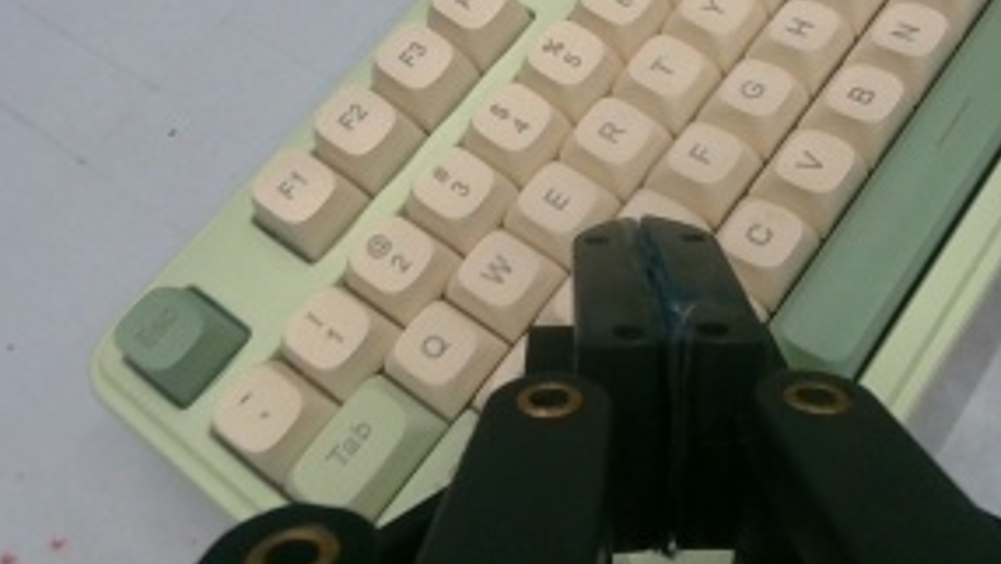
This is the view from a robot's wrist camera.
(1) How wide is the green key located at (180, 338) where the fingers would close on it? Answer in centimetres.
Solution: 2 cm
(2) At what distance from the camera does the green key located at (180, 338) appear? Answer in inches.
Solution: 6 in
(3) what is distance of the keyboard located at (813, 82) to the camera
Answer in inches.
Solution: 6 in
